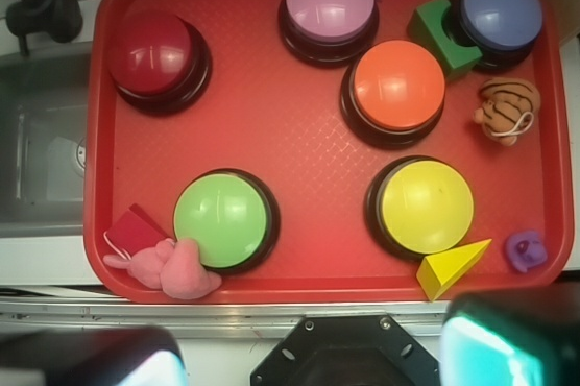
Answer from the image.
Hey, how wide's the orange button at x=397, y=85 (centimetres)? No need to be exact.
around 8 cm
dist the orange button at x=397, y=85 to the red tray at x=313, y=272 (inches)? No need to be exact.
around 7 in
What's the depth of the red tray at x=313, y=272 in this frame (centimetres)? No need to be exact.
around 30 cm
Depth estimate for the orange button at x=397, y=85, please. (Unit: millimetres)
around 264 mm
